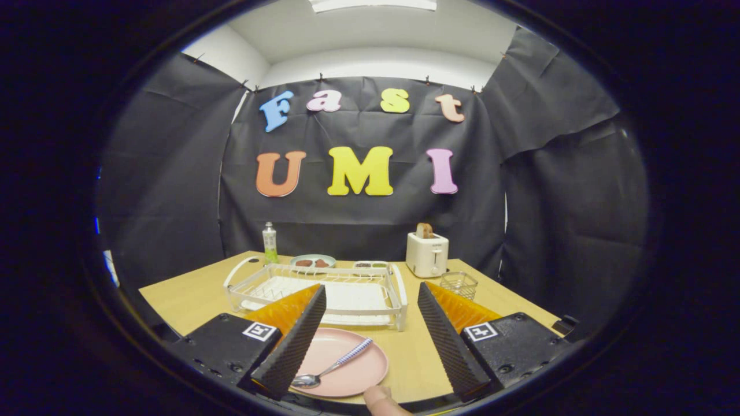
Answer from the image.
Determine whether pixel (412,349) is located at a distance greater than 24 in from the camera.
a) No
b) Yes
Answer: a
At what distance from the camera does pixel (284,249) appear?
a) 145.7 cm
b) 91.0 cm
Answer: b
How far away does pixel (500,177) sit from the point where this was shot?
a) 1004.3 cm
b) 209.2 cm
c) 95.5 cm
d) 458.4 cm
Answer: c
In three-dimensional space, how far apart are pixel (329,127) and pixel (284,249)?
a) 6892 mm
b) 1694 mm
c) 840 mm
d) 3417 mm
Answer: c
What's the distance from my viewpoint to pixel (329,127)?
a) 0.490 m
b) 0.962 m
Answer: b
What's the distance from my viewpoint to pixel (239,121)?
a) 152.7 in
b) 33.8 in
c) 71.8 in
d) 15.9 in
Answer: b
